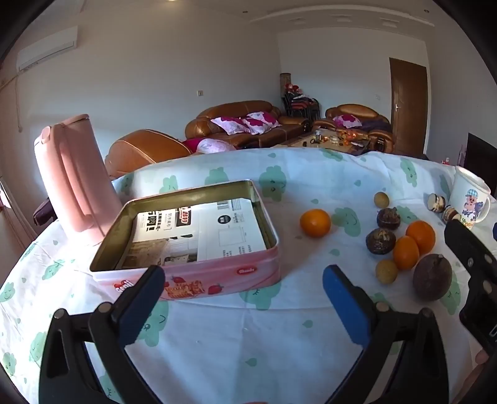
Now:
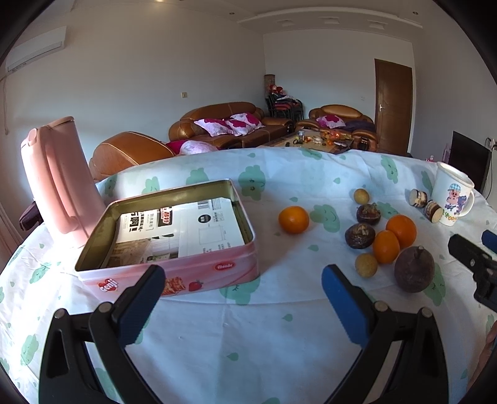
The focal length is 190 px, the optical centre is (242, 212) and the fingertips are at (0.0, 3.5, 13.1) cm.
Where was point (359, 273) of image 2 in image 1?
[379, 279]
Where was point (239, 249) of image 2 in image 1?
[261, 253]
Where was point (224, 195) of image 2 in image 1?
[244, 195]
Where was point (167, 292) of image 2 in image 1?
[185, 294]
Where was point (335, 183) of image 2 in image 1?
[356, 185]
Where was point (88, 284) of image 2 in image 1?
[103, 284]
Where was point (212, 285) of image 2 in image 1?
[232, 288]
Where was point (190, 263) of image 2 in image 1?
[211, 267]
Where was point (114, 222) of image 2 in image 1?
[131, 220]
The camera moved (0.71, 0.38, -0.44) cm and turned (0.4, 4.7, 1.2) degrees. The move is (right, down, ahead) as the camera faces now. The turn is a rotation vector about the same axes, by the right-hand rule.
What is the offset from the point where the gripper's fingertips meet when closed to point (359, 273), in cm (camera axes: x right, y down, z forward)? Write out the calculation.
In image 1: (379, 279)
Lens distortion: too large to triangulate
Estimated depth: about 16.5 cm
Right of the camera: about 12.3 cm
Down from the camera: about 6.4 cm
From the fingertips = (right, down, depth) - fingertips = (12.3, 6.4, 16.5) - (0.0, 3.5, 13.1) = (12.3, 2.9, 3.4) cm
Between the fingers? no
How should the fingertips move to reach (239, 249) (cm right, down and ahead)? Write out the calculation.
In image 1: (261, 253)
Lens distortion: small
With the camera's turn undone = (261, 253) rotated by (-0.4, -4.7, -1.2) degrees = (246, 254)
Shift in x = 246 - 239 = 7 px, too small to triangulate
Estimated depth: about 15.8 cm
Right of the camera = (x - centre x) * depth / focal length = (239 - 242) * 15.8 / 190 = -0.2 cm
Down from the camera = (y - centre y) * depth / focal length = (249 - 212) * 15.8 / 190 = 3.1 cm
From the fingertips = (right, down, depth) - fingertips = (-0.2, 3.1, 15.8) - (0.0, 3.5, 13.1) = (-0.2, -0.4, 2.7) cm
Between the fingers? no
